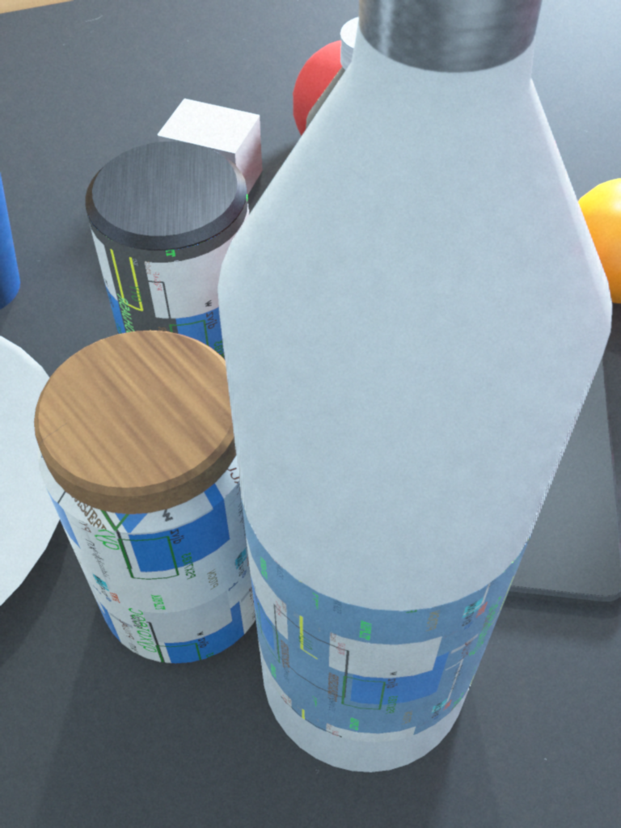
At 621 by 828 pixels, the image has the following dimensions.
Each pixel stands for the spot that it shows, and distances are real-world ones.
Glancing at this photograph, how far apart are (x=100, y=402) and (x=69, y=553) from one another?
0.482ft

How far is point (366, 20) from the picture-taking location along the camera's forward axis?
0.481 ft

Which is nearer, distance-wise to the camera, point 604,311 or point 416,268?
point 416,268

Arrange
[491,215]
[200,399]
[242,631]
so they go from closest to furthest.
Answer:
[491,215], [200,399], [242,631]

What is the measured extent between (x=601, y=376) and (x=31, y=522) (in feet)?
0.971

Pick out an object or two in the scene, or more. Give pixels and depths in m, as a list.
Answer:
- can [166, 236]: 0.392 m
- bottle [405, 373]: 0.171 m

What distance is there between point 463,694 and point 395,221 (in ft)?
0.757

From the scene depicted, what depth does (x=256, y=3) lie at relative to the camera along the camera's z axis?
711 mm

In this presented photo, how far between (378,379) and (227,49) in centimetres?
57.1

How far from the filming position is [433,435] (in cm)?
17.6

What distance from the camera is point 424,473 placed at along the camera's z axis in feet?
0.608

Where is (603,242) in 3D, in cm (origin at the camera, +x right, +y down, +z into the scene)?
(15.5, -9.1, 47.5)

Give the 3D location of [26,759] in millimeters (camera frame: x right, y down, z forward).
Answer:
(-116, 141, 367)

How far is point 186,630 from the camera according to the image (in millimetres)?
359

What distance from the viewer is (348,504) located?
0.656ft

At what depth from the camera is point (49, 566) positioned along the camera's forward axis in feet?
1.373

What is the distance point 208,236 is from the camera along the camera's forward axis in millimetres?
396

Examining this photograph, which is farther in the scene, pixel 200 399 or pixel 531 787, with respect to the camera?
pixel 531 787
